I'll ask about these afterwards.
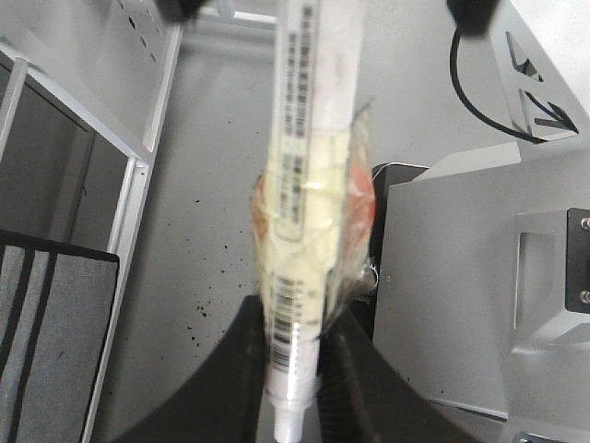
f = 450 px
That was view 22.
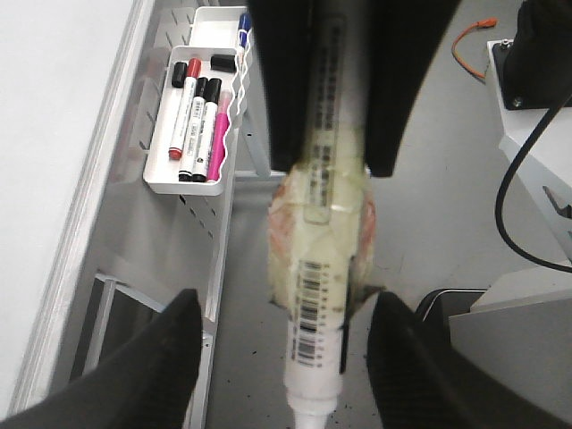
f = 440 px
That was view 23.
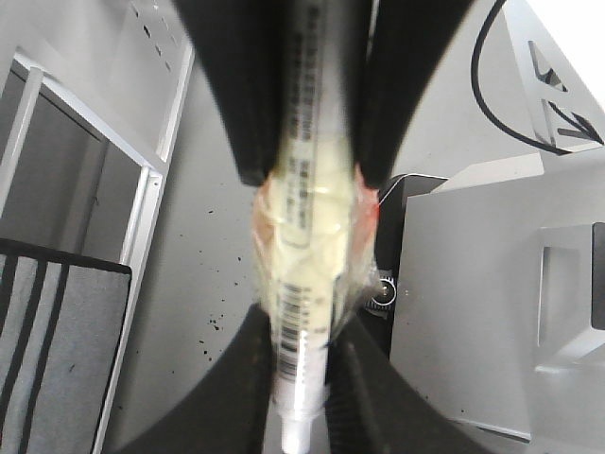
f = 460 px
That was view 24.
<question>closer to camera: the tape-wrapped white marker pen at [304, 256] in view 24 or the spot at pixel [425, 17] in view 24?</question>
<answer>spot at pixel [425, 17] in view 24</answer>
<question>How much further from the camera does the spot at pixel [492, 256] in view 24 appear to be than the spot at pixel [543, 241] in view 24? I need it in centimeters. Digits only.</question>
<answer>11.7</answer>
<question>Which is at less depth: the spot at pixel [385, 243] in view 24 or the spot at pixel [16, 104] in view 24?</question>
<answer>spot at pixel [16, 104] in view 24</answer>
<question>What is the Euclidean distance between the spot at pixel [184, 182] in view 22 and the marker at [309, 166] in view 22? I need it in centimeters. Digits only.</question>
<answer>100.8</answer>
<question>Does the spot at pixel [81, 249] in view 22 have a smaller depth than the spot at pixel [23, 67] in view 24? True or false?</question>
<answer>False</answer>
